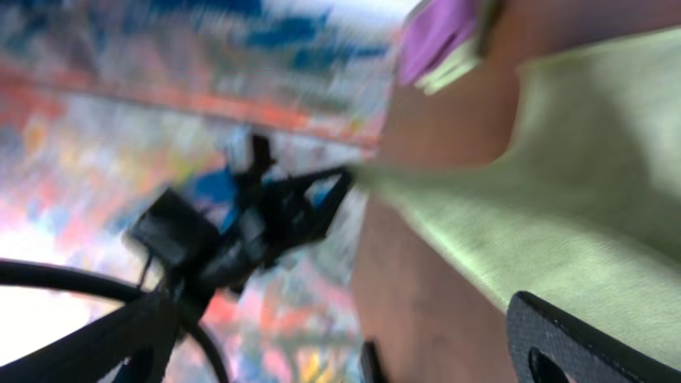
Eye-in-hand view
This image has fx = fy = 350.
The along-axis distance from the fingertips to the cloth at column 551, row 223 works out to 12.1cm.
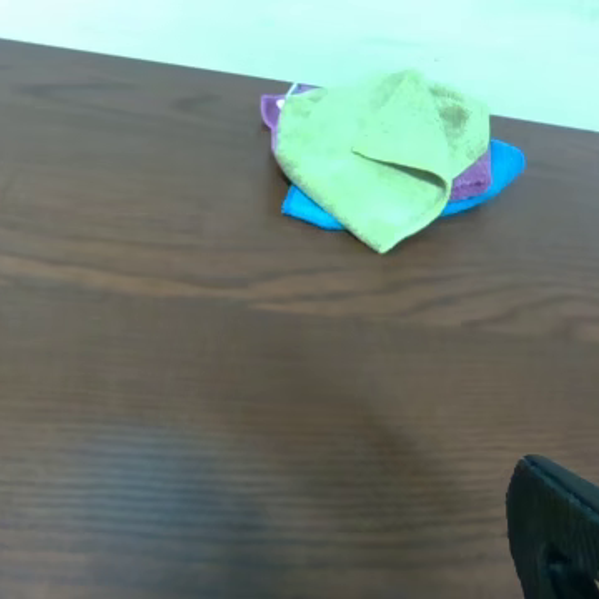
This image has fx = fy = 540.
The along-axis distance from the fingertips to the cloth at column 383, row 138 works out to 34.7cm.
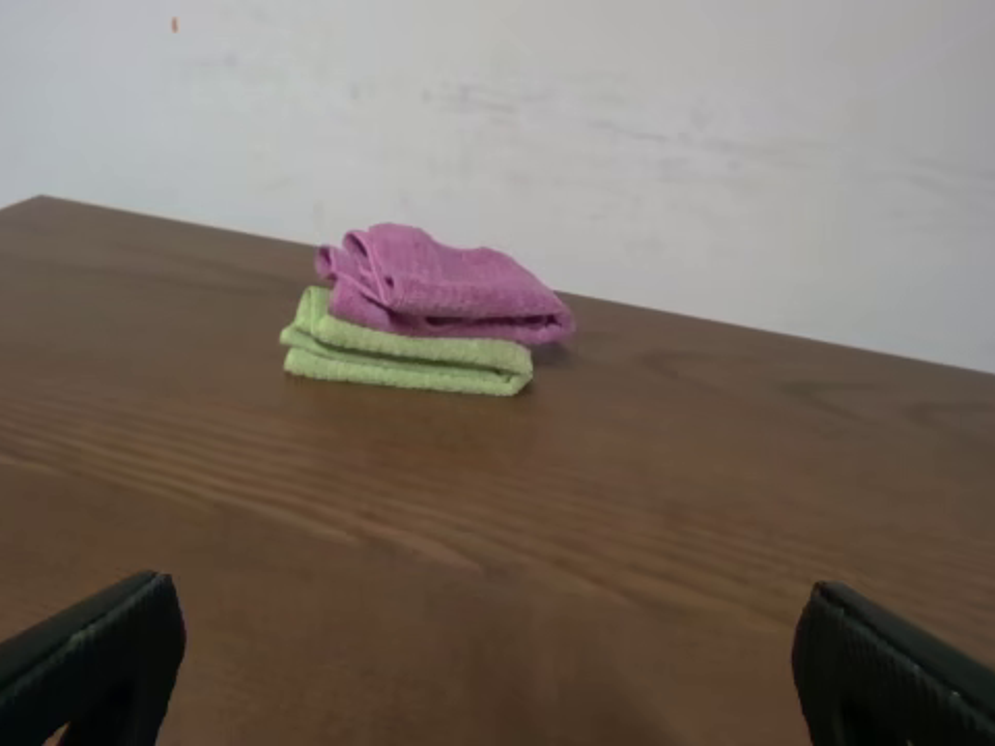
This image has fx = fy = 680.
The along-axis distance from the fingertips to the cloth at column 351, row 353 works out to 32.8cm.
